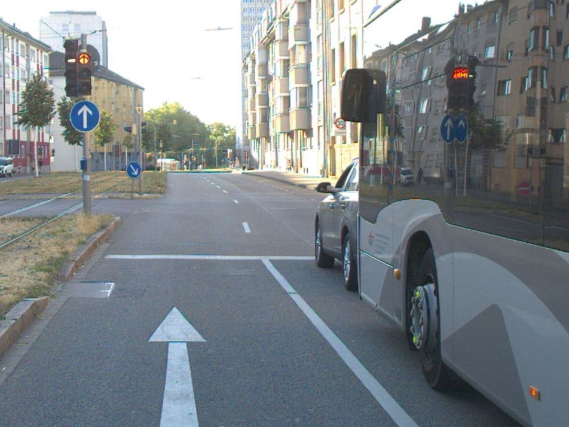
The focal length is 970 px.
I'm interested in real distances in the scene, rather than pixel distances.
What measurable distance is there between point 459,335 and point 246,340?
2.75 meters

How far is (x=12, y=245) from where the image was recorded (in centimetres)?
1648

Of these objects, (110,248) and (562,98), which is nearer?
(562,98)

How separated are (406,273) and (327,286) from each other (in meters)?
4.58

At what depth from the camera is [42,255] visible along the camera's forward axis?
14.5 metres

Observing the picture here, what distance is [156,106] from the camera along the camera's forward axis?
38.6 metres

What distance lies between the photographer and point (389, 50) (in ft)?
27.0

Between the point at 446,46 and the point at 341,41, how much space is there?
4721 centimetres

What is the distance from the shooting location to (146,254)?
15643 mm

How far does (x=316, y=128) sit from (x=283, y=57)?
14436 mm

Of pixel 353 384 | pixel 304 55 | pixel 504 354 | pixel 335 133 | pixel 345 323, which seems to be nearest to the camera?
pixel 504 354

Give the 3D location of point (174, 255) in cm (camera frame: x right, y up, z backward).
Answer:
(-176, -64, -1549)

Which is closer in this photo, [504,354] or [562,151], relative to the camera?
[562,151]

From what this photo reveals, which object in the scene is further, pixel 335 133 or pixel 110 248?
pixel 335 133

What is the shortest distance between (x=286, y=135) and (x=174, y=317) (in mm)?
69271

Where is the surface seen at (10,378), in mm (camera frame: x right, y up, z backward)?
(-1951, -1122, -6813)

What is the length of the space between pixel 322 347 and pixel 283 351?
0.39m

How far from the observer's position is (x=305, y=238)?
19.0m

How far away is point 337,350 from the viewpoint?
26.9 ft

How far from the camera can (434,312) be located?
6.70 m

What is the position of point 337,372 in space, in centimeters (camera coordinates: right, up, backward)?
(39, -111, -726)

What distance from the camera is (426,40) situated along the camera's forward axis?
701cm

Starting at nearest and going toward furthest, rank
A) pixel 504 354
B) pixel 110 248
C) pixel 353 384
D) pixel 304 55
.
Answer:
1. pixel 504 354
2. pixel 353 384
3. pixel 110 248
4. pixel 304 55
